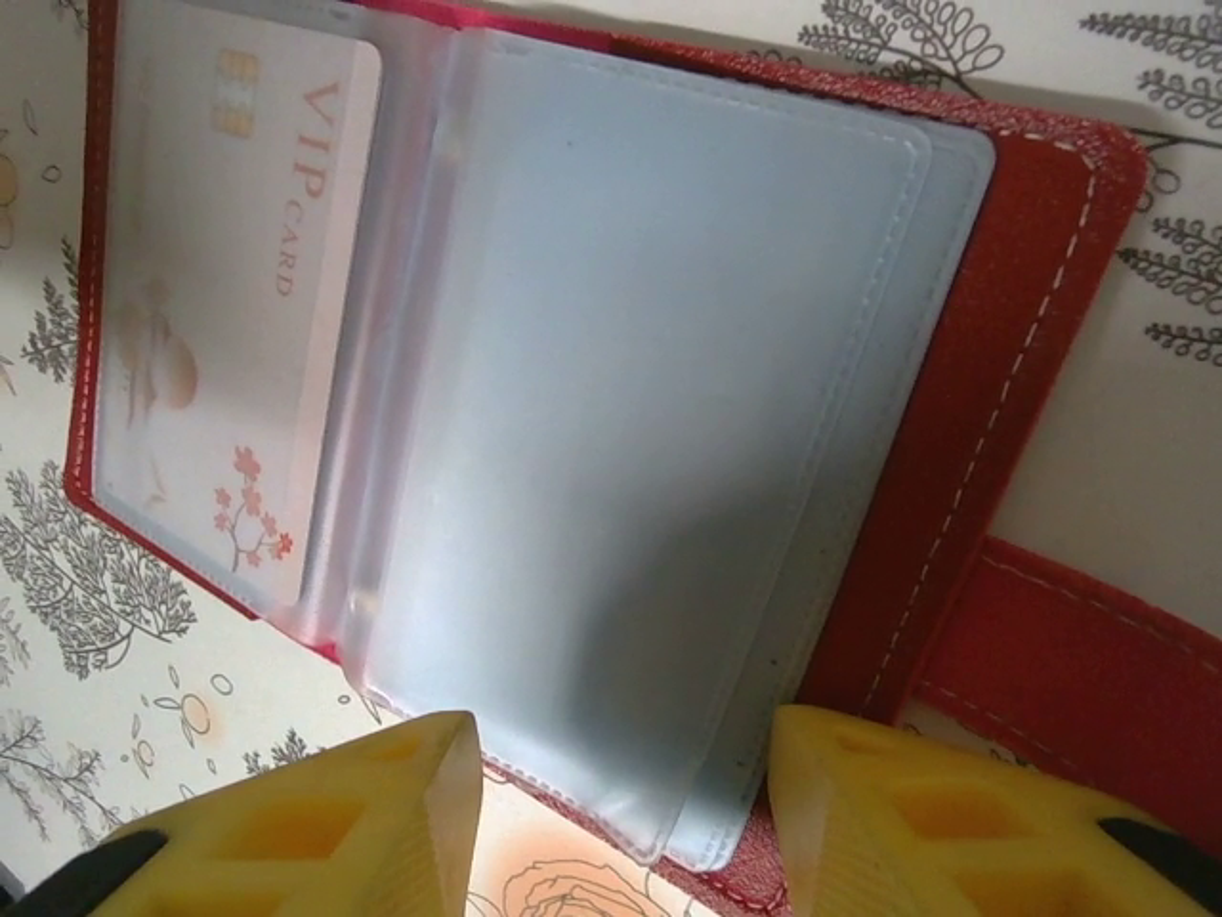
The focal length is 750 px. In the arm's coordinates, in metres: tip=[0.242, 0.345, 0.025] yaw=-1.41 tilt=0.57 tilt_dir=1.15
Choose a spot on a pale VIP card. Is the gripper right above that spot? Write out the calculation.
Pale VIP card: pixel (243, 115)
Going straight down, the gripper lands at: (648, 719)
Offset right in the picture ~ -0.064 m
Offset up in the picture ~ 0.084 m
Picture right, in the arm's axes = (cos(yaw), sin(yaw)) = (cos(-1.41), sin(-1.41)) = (0.160, -0.987)
Picture up, in the arm's axes = (-sin(yaw), cos(yaw)) = (0.987, 0.160)
Move = offset right * picture right + offset up * picture up = -0.064 * (0.160, -0.987) + 0.084 * (0.987, 0.160) = (0.073, 0.077) m
New position = tip + move = (0.242, 0.345) + (0.073, 0.077) = (0.315, 0.422) m
Distance to move = sqrt(0.073**2 + 0.077**2) = 0.106 m
Lined up (within 0.02 m)? 0.106 >= 0.02, so no
